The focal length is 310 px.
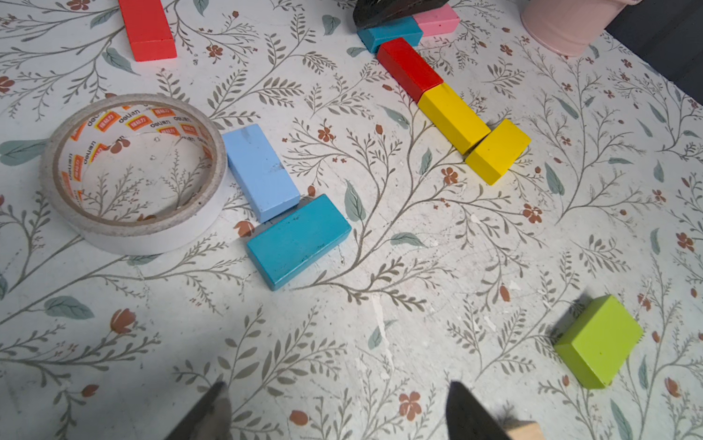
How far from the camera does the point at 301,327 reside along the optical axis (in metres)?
0.181

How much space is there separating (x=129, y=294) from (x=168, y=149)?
3.61 inches

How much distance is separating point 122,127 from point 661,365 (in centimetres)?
40.3

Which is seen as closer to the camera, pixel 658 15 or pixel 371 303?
pixel 371 303

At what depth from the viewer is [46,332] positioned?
0.146m

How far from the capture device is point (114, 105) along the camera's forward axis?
7.12 inches

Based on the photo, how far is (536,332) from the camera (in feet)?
0.727

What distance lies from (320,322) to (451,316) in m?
0.087

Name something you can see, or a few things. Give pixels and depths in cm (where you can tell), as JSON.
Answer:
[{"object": "pink block", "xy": [438, 18]}, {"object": "light-blue block", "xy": [259, 172], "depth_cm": 20.0}, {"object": "loose teal block", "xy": [298, 240], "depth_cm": 18.7}, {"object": "spare red block", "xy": [146, 21], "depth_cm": 22.7}, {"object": "tape", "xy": [130, 172], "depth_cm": 19.2}, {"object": "yellow foot block", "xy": [498, 150], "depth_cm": 27.0}]

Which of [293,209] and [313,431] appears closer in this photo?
[313,431]

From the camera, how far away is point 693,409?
0.230 metres

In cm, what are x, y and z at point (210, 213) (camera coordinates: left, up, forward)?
(8.3, 0.3, 18.1)

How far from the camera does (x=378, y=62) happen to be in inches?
11.90

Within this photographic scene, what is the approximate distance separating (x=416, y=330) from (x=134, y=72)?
261 mm

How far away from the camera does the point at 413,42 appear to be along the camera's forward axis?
1.058 ft

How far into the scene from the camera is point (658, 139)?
37.5 cm

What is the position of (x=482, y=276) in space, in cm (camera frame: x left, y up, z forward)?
(-9.3, -3.7, 23.0)

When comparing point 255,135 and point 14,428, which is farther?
point 255,135
